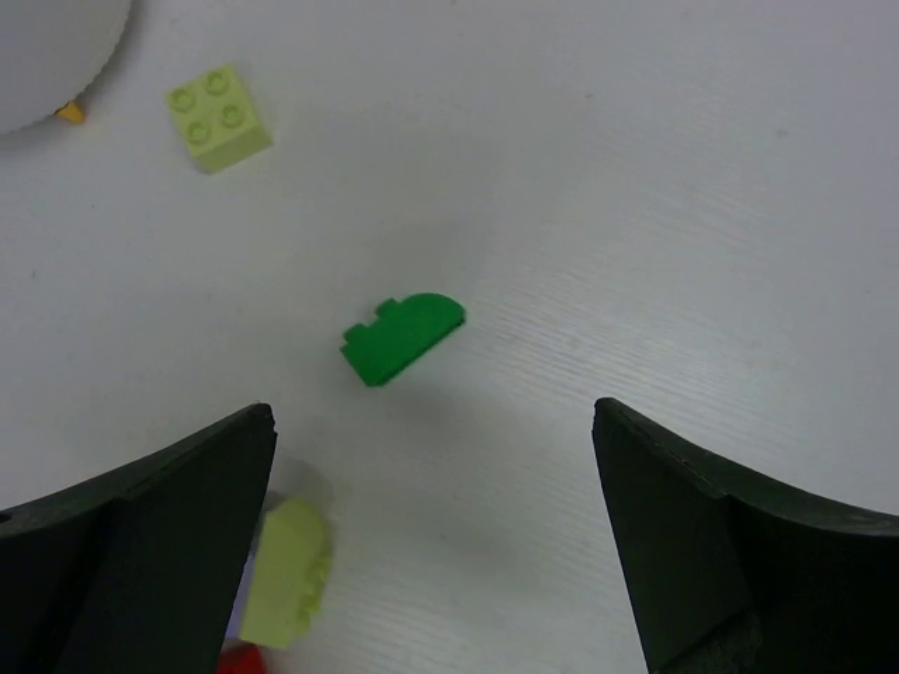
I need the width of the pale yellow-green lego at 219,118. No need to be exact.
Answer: 3cm
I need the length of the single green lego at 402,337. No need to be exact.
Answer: 4cm
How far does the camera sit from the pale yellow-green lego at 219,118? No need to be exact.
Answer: 23cm
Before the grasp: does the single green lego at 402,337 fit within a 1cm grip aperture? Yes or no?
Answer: no
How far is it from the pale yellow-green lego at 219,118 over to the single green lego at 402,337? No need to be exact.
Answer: 12cm
